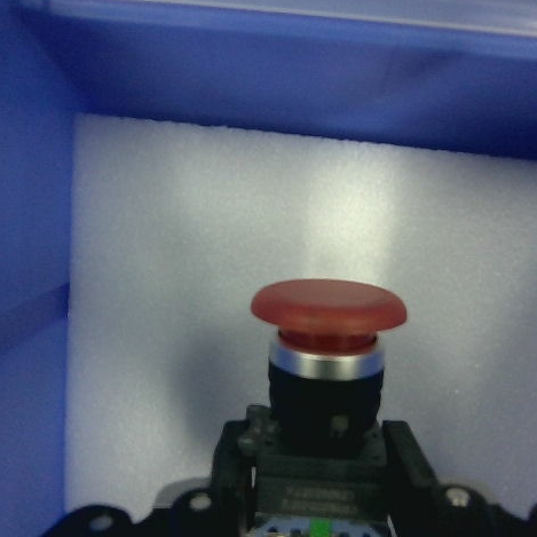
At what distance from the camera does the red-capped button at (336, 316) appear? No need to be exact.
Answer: ~0.13 m.
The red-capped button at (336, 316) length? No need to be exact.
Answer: ~0.04 m.
